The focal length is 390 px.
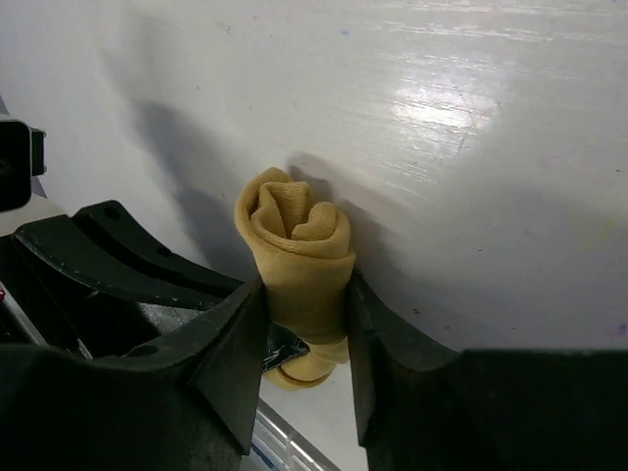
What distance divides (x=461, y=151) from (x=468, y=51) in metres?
0.023

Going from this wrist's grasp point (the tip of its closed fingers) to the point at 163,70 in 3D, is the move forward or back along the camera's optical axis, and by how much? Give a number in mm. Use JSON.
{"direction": "forward", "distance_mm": 29}

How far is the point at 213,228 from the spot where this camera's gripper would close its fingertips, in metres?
0.087

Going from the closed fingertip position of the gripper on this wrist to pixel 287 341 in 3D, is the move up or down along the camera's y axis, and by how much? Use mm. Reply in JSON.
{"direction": "down", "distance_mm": 22}

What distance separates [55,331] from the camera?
5.89 inches

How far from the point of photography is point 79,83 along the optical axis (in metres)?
0.257

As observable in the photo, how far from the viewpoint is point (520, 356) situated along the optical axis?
0.113ft

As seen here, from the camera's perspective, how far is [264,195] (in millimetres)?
132

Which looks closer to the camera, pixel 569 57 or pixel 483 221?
pixel 569 57

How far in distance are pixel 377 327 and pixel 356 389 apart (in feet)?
0.106

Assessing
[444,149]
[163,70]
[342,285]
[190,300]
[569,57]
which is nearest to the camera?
[569,57]

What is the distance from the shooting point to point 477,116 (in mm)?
91

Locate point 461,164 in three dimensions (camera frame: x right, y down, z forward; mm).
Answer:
(36, -18, 99)

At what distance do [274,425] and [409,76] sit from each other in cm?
26.2

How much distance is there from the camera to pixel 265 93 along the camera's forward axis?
0.452ft

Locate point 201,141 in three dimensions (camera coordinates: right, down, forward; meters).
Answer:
(-0.057, -0.043, 0.182)

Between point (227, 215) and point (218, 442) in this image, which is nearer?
point (218, 442)

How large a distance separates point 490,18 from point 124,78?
19.6 centimetres

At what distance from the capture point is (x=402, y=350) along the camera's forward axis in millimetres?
76

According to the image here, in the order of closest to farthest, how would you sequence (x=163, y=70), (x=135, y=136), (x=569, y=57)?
(x=569, y=57), (x=163, y=70), (x=135, y=136)

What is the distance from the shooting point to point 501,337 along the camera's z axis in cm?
11.4

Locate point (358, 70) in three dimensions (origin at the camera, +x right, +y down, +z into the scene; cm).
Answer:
(1.0, -4.6, 10.8)

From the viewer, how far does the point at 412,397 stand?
0.156 ft

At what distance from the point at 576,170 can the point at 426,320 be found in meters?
0.069

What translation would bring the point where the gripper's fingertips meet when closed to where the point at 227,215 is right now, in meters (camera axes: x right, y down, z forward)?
(-0.043, -0.028, 0.047)

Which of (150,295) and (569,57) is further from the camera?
(150,295)

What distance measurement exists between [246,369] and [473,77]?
0.093 meters
